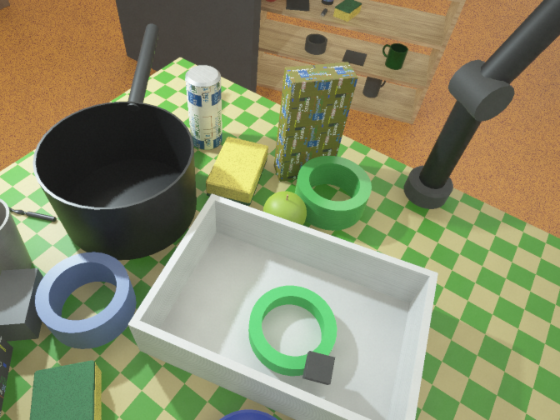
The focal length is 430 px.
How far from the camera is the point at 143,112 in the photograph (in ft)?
2.031

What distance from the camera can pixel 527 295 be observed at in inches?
23.69

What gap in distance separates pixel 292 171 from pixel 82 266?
335mm

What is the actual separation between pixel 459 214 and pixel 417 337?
0.281 metres

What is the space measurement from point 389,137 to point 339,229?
4.511ft

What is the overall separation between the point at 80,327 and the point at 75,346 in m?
0.044

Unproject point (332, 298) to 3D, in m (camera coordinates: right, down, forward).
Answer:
(0.069, 0.117, 0.567)

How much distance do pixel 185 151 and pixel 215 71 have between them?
13.0 cm

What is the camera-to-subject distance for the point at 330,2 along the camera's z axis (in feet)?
5.960

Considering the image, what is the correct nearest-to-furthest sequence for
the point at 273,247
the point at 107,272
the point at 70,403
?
1. the point at 70,403
2. the point at 107,272
3. the point at 273,247

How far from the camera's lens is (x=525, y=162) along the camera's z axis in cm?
188.5

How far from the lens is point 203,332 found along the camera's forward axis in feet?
1.710

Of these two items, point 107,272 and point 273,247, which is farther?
point 273,247

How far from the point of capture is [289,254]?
590 mm

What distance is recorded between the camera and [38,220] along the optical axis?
0.603 metres

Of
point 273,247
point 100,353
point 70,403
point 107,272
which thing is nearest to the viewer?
point 70,403

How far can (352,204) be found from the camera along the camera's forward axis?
612 millimetres

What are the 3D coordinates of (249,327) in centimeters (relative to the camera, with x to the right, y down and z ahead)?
(-3.6, 14.0, 50.5)

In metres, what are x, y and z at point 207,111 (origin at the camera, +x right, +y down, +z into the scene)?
(-0.113, -0.152, 0.655)

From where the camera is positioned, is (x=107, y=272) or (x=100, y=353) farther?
(x=107, y=272)

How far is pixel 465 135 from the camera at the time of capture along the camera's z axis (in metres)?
0.581

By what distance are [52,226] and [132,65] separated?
171.0cm
